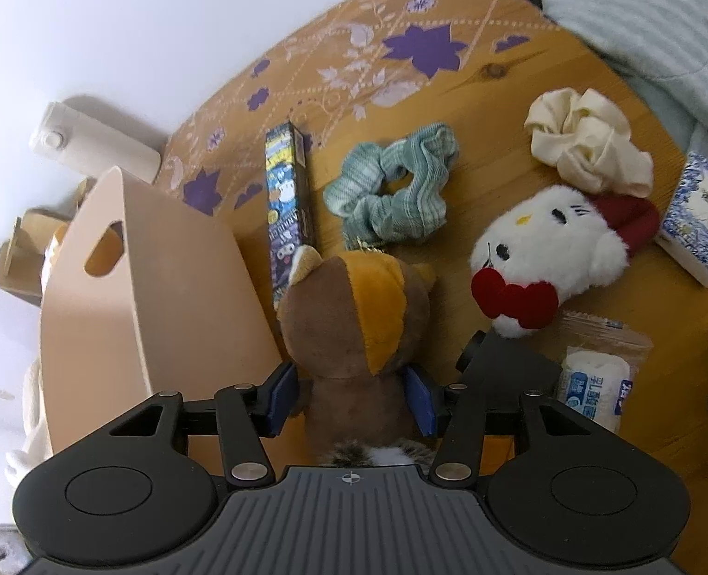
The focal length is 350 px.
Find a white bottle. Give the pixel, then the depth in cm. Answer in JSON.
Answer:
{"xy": [94, 147], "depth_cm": 26.9}

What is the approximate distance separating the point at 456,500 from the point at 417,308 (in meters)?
0.093

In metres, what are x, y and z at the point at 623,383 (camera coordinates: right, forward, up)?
(0.116, 0.113, -0.041)

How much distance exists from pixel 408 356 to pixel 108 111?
1.332ft

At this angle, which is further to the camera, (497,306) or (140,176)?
(140,176)

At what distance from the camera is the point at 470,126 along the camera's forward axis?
0.617 feet

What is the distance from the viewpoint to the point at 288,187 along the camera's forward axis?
8.37 inches

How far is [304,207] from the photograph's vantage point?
217mm

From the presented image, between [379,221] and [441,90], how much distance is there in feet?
0.364

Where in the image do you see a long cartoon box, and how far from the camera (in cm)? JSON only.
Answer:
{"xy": [288, 194], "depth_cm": 21.1}

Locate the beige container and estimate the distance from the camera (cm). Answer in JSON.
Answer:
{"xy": [145, 286], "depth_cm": 12.8}

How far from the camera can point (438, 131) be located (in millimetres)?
156

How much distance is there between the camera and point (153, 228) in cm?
15.6

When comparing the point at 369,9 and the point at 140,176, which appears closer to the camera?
the point at 369,9

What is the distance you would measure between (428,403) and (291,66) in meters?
0.310

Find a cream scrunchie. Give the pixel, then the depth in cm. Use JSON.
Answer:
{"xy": [589, 138], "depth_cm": 11.9}

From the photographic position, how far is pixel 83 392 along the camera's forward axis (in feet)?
0.716

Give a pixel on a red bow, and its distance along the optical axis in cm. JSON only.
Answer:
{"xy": [536, 304], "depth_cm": 11.9}

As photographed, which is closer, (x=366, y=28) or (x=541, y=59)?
(x=541, y=59)

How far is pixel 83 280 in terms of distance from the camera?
0.767ft

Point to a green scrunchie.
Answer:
(395, 189)

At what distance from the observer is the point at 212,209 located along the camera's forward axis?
0.278 metres

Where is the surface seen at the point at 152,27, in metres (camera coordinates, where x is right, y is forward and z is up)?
(-0.197, 0.225, 0.257)
